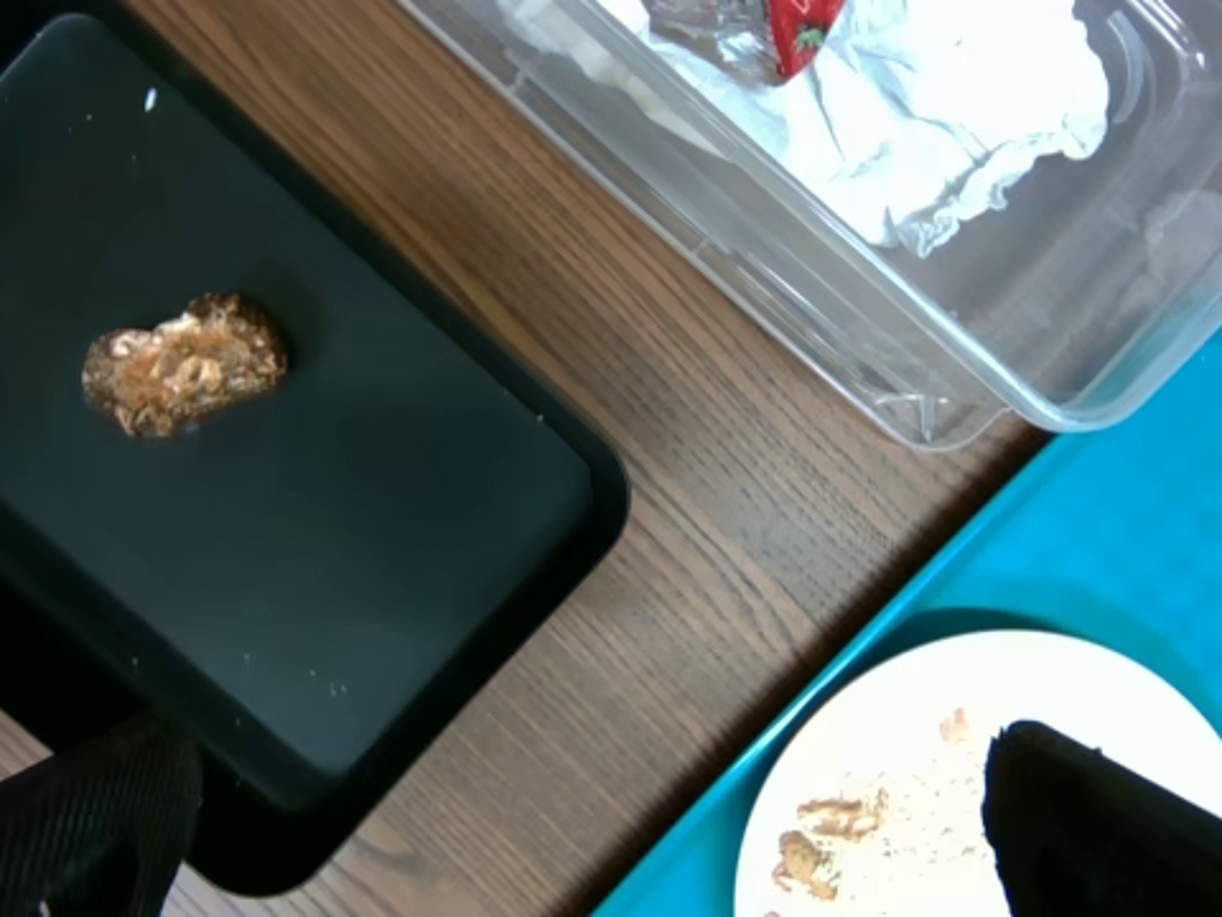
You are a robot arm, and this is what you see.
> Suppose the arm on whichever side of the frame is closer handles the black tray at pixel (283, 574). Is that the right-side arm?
no
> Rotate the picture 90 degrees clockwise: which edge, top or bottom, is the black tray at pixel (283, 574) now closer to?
top
